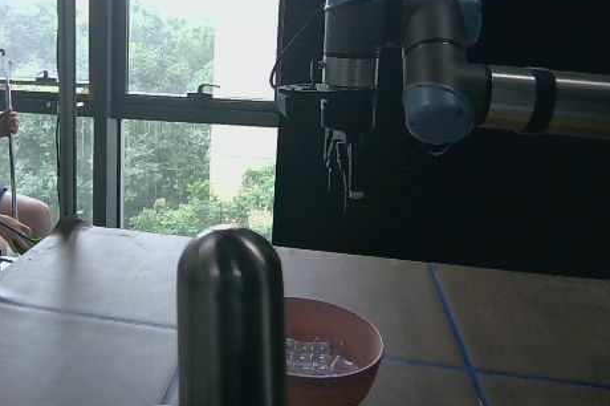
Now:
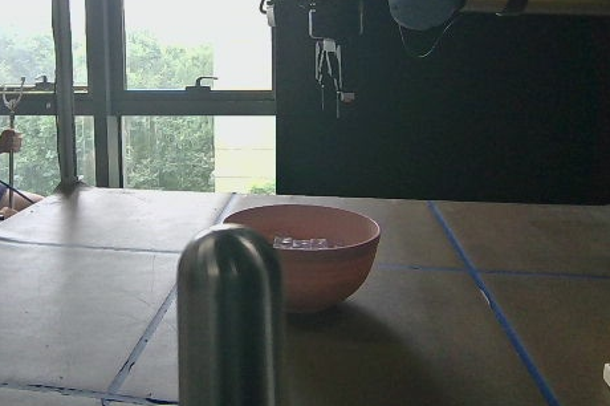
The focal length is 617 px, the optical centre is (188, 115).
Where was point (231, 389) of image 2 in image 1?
moved
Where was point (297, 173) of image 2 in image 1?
[296, 194]
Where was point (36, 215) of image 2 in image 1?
[34, 265]
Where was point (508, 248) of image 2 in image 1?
[507, 339]
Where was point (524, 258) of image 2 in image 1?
[523, 354]
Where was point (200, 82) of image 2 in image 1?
[202, 90]
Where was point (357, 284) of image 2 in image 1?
[356, 403]
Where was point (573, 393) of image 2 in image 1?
out of view
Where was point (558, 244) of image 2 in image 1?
[558, 335]
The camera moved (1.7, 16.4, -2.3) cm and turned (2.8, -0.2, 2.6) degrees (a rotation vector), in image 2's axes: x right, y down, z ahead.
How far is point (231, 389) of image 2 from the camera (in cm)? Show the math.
Match in image 1: it moved, so can't triangulate
Estimated depth ≈ 14.1 cm
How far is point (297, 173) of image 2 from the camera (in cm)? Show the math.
Match in image 1: (296, 194)
Lens distortion: small
With the camera's turn undone = (296, 194) rotated by (-2.8, 0.2, -2.6) degrees = (303, 220)
Parallax in y = 220 − 173 = 47 px
Pixels from centre = 220 − 115 = 105 px
Depth = (focal length × move down − pixels from centre × move ahead) / parallax = (617 × 16.4 − 105 × (-2.3)) / 47 = (10118.8 − (-241.5)) / 47 = 10360.3 / 47 = 220.4 cm
